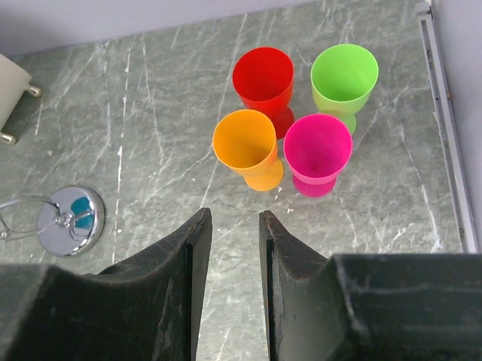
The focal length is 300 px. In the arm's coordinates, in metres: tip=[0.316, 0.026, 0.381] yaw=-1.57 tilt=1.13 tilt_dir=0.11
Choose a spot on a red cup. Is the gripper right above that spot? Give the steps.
Red cup: at (263, 75)
Spot straight below the gripper: (293, 238)
Gap right in the image ≈ -0.030 m
Gap up in the image ≈ 0.239 m
Image right, in the arm's axes = (cos(yaw), sin(yaw)) = (cos(-1.57), sin(-1.57)) = (0.001, -1.000)
Image up, in the arm's axes = (-sin(yaw), cos(yaw)) = (1.000, 0.001)
Move = gap right * image right + gap up * image up = -0.030 * (0.001, -1.000) + 0.239 * (1.000, 0.001) = (0.239, 0.030) m
Target = tip + move = (0.316, 0.026) + (0.239, 0.030) = (0.555, 0.056) m
Distance to move = sqrt(0.239^2 + 0.030^2) = 0.241 m
Lined up (within 0.02 m)? 0.241 >= 0.02, so no
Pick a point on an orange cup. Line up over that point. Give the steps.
Orange cup: at (245, 144)
Spot straight below the gripper: (293, 238)
Gap right in the image ≈ -0.062 m
Gap up in the image ≈ 0.139 m
Image right, in the arm's axes = (cos(yaw), sin(yaw)) = (cos(-1.57), sin(-1.57)) = (0.001, -1.000)
Image up, in the arm's axes = (-sin(yaw), cos(yaw)) = (1.000, 0.001)
Move = gap right * image right + gap up * image up = -0.062 * (0.001, -1.000) + 0.139 * (1.000, 0.001) = (0.139, 0.062) m
Target = tip + move = (0.316, 0.026) + (0.139, 0.062) = (0.455, 0.088) m
Distance to move = sqrt(0.139^2 + 0.062^2) = 0.152 m
Lined up before moving (within 0.02 m)? 0.152 >= 0.02, so no
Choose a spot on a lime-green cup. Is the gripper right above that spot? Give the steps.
Lime-green cup: at (344, 75)
Spot straight below the gripper: (293, 238)
Gap right in the image ≈ 0.089 m
Gap up in the image ≈ 0.229 m
Image right, in the arm's axes = (cos(yaw), sin(yaw)) = (cos(-1.57), sin(-1.57)) = (0.001, -1.000)
Image up, in the arm's axes = (-sin(yaw), cos(yaw)) = (1.000, 0.001)
Move = gap right * image right + gap up * image up = 0.089 * (0.001, -1.000) + 0.229 * (1.000, 0.001) = (0.229, -0.089) m
Target = tip + move = (0.316, 0.026) + (0.229, -0.089) = (0.545, -0.063) m
Distance to move = sqrt(0.229^2 + (-0.089)^2) = 0.246 m
Lined up (within 0.02 m)? 0.246 >= 0.02, so no
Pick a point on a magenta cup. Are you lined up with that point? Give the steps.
Magenta cup: at (318, 150)
Spot straight below the gripper: (293, 238)
Gap right in the image ≈ 0.046 m
Gap up in the image ≈ 0.124 m
Image right, in the arm's axes = (cos(yaw), sin(yaw)) = (cos(-1.57), sin(-1.57)) = (0.001, -1.000)
Image up, in the arm's axes = (-sin(yaw), cos(yaw)) = (1.000, 0.001)
Move = gap right * image right + gap up * image up = 0.046 * (0.001, -1.000) + 0.124 * (1.000, 0.001) = (0.124, -0.046) m
Target = tip + move = (0.316, 0.026) + (0.124, -0.046) = (0.440, -0.020) m
Distance to move = sqrt(0.124^2 + (-0.046)^2) = 0.132 m
Lined up (within 0.02 m)? 0.132 >= 0.02, so no
